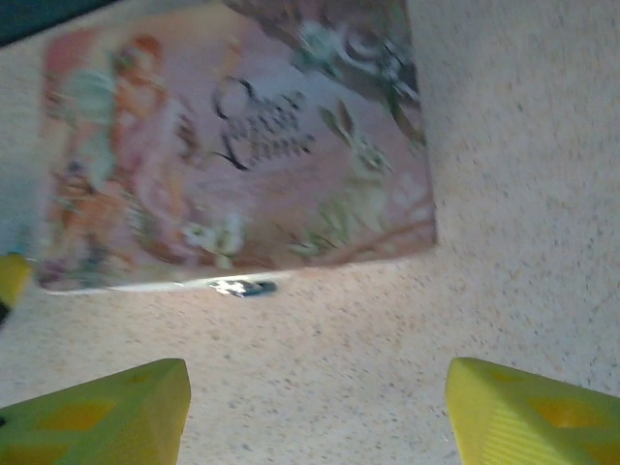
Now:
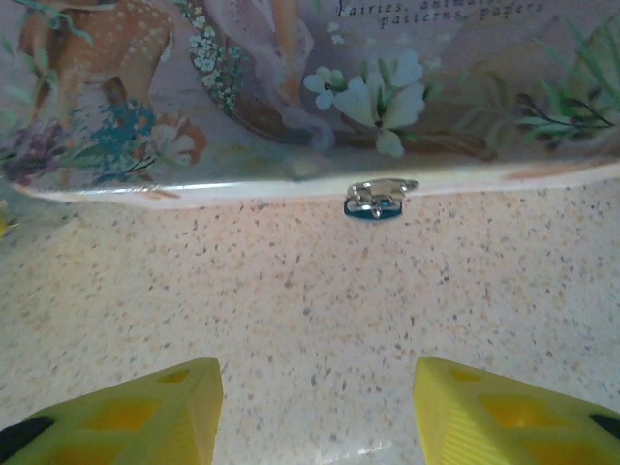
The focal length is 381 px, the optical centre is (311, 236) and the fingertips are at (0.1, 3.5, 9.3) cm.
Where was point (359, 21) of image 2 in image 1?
[210, 198]
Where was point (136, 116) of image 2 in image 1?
[100, 251]
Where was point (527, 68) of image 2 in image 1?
[292, 219]
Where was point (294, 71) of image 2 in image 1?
[178, 225]
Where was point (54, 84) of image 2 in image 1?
[64, 237]
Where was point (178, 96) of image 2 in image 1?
[121, 240]
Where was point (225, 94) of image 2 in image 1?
[144, 239]
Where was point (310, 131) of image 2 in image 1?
[185, 256]
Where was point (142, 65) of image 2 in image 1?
[104, 225]
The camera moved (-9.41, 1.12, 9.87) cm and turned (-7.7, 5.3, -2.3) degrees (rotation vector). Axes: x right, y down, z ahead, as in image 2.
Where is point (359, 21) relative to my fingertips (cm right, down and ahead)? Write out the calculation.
Match in image 1: (210, 198)
Lens distortion: small
Without the rotation = (210, 198) rotated by (7.7, -5.3, 2.3) degrees = (171, 138)
Shift in x = 171 − 359 = -188 px
Pixels from centre = 171 − 311 = -140 px
Depth = (focal length × move right − pixels from centre × move ahead) / shift = (381 × (-9.41) − (-140) × 9.87) / (-188) = (-3585.21 − (-1381.8)) / (-188) = -2203.41 / (-188) = 11.7 cm
Right of the camera = (x − centre x) × depth / focal length = (359 − 311) × 11.7 / 381 = 1.5 cm
Down from the camera = (y − centre y) × depth / focal length = (21 − 236) × 11.7 / 381 = -6.6 cm
From the fingertips = (right, down, depth) − fingertips = (1.5, -6.6, 11.7) − (0.1, 3.5, 9.3) = (1.4, -10.1, 2.4) cm
Between the fingers? no
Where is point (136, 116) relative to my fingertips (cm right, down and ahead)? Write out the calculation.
Match in image 1: (100, 251)
Lens distortion: small
Without the rotation = (100, 251) rotated by (7.7, -5.3, 2.3) degrees = (51, 189)
Shift in x = 51 − 136 = -85 px
Pixels from centre = 51 − 311 = -260 px
Depth = (focal length × move right − pixels from centre × move ahead) / shift = (381 × (-9.41) − (-260) × 9.87) / (-85) = (-3585.21 − (-2566.2)) / (-85) = -1019.01 / (-85) = 12.0 cm
Right of the camera = (x − centre x) × depth / focal length = (136 − 311) × 12.0 / 381 = -5.5 cm
Down from the camera = (y − centre y) × depth / focal length = (116 − 236) × 12.0 / 381 = -3.8 cm
From the fingertips = (right, down, depth) − fingertips = (-5.5, -3.8, 12.0) − (0.1, 3.5, 9.3) = (-5.6, -7.3, 2.7) cm
Between the fingers? no
